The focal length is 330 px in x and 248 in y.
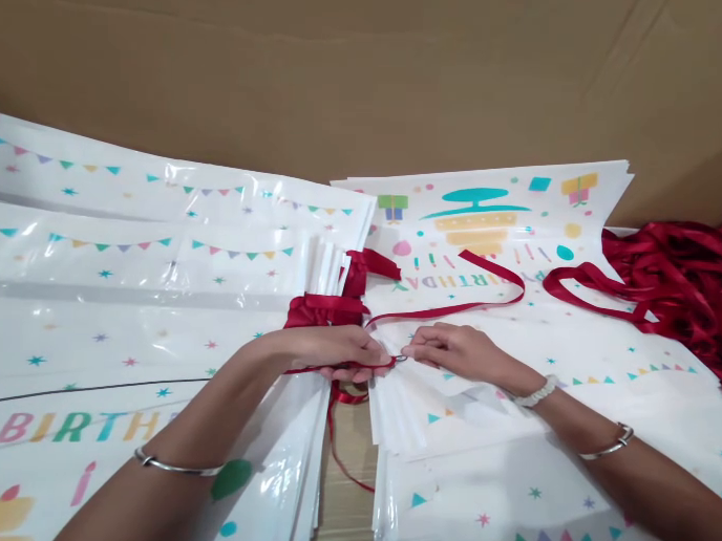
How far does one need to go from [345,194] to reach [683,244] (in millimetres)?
508

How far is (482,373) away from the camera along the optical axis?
0.286 meters

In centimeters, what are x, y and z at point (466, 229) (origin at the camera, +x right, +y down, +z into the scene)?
(16.9, -8.8, 52.2)

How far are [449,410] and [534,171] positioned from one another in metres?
0.424

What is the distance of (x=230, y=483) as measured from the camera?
27.1 cm

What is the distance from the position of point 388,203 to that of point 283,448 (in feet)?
1.400

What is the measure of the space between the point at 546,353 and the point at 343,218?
1.084 ft

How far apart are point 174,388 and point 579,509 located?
0.397 meters

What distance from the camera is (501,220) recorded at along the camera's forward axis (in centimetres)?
50.9

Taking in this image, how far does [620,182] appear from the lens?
433 millimetres

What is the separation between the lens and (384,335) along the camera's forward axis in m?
0.379

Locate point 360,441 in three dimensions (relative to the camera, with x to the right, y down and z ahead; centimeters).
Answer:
(-0.3, 22.8, 30.8)

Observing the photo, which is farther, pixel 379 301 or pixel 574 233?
pixel 574 233

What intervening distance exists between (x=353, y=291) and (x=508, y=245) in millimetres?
280

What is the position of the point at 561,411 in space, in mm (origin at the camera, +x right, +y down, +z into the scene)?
(178, 168, 244)

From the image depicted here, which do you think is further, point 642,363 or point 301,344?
point 642,363

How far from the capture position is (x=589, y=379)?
0.305 metres

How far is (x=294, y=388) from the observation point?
0.333 meters

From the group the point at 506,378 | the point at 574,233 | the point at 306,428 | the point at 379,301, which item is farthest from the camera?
the point at 574,233

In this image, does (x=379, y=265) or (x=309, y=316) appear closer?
(x=309, y=316)

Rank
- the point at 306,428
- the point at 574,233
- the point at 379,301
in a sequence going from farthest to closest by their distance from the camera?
the point at 574,233, the point at 379,301, the point at 306,428

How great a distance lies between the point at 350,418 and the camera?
33.2cm

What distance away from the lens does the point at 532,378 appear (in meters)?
0.270
